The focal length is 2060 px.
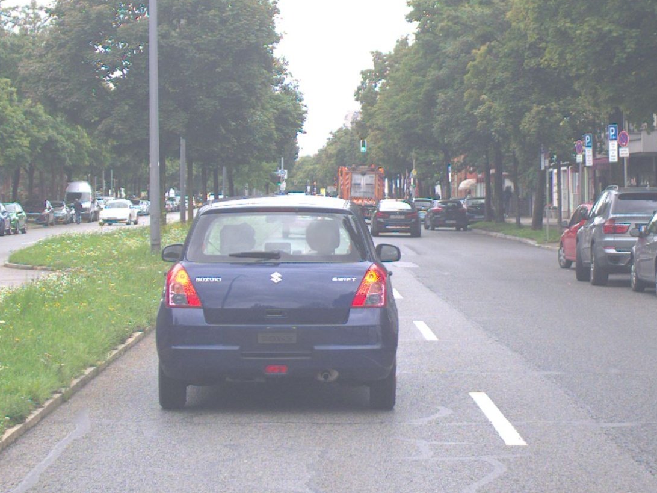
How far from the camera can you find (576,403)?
15325 mm

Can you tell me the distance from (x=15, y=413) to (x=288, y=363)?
75.0 inches

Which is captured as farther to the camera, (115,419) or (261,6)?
(261,6)

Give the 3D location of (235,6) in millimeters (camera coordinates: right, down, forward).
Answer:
(-2548, -6498, 56203)

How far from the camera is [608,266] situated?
38.0 m

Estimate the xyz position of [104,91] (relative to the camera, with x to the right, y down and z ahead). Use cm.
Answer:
(-622, -428, 5718)

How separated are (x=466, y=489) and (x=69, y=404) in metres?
4.24

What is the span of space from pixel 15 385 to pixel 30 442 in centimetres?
141

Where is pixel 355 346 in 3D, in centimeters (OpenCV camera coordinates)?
(18, 65, 1349)

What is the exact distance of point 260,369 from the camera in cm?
1348

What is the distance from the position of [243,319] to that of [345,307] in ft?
2.21

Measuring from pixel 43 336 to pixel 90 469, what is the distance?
19.7 feet

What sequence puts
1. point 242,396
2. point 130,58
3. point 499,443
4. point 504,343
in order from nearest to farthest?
1. point 499,443
2. point 242,396
3. point 504,343
4. point 130,58

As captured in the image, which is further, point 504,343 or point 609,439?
point 504,343

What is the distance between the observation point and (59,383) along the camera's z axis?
14.6 metres

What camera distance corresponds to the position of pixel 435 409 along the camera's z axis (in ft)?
48.8

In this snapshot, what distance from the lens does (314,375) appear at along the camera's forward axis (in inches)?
531

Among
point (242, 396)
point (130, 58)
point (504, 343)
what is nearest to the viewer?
point (242, 396)

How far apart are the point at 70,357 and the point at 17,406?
311 centimetres

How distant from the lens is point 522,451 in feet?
40.6

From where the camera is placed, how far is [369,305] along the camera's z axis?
44.6 ft

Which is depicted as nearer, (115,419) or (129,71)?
(115,419)

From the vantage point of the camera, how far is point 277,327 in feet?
44.4
